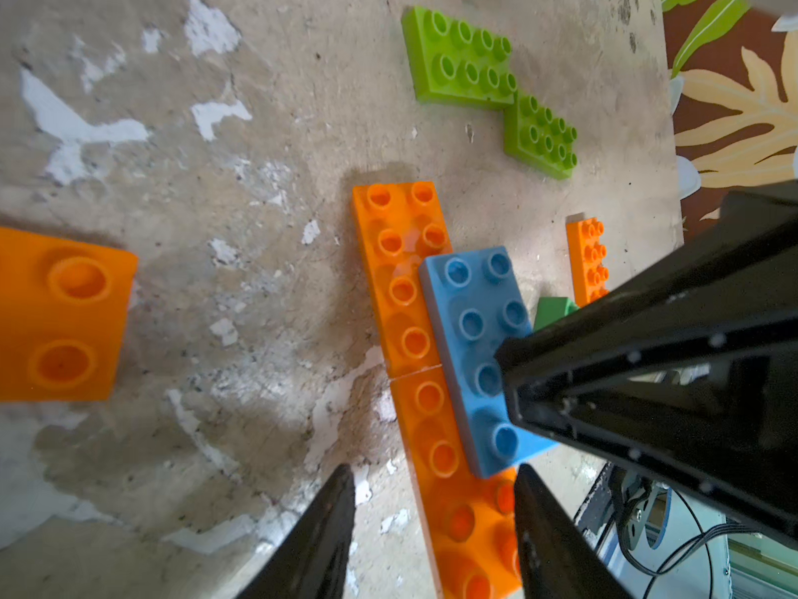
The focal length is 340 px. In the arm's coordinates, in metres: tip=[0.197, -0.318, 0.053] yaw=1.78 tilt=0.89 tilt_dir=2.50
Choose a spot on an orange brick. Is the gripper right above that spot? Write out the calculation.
Orange brick: at (44, 288)
Spot straight below the gripper: (437, 484)
Error right in the image: about -0.079 m
Error up in the image: about 0.051 m
Image right, in the arm's axes = (cos(yaw), sin(yaw)) = (cos(1.78), sin(1.78)) = (-0.208, 0.978)
Image up, in the arm's axes = (-sin(yaw), cos(yaw)) = (-0.978, -0.208)
Move = error right * image right + error up * image up = -0.079 * (-0.208, 0.978) + 0.051 * (-0.978, -0.208) = (-0.033, -0.088) m
New position = tip + move = (0.197, -0.318) + (-0.033, -0.088) = (0.164, -0.406) m
Distance to move = sqrt((-0.033)^2 + (-0.088)^2) = 0.094 m
Lined up (within 0.02 m)? 0.094 >= 0.02, so no
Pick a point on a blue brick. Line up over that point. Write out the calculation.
Blue brick: at (473, 298)
Spot straight below the gripper: (437, 484)
Error right in the image: about 0.016 m
Error up in the image: about 0.050 m
Image right, in the arm's axes = (cos(yaw), sin(yaw)) = (cos(1.78), sin(1.78)) = (-0.208, 0.978)
Image up, in the arm's axes = (-sin(yaw), cos(yaw)) = (-0.978, -0.208)
Move = error right * image right + error up * image up = 0.016 * (-0.208, 0.978) + 0.050 * (-0.978, -0.208) = (-0.052, 0.005) m
New position = tip + move = (0.197, -0.318) + (-0.052, 0.005) = (0.145, -0.313) m
Distance to move = sqrt((-0.052)^2 + 0.005^2) = 0.052 m
Lined up to begin with (within 0.02 m)? 0.052 >= 0.02, so no
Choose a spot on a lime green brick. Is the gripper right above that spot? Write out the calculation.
Lime green brick: at (457, 55)
Spot straight below the gripper: (437, 484)
Error right in the image: about 0.040 m
Error up in the image: about 0.157 m
Image right, in the arm's axes = (cos(yaw), sin(yaw)) = (cos(1.78), sin(1.78)) = (-0.208, 0.978)
Image up, in the arm's axes = (-sin(yaw), cos(yaw)) = (-0.978, -0.208)
Move = error right * image right + error up * image up = 0.040 * (-0.208, 0.978) + 0.157 * (-0.978, -0.208) = (-0.162, 0.006) m
New position = tip + move = (0.197, -0.318) + (-0.162, 0.006) = (0.035, -0.312) m
Distance to move = sqrt((-0.162)^2 + 0.006^2) = 0.162 m
Lined up (within 0.02 m)? 0.162 >= 0.02, so no
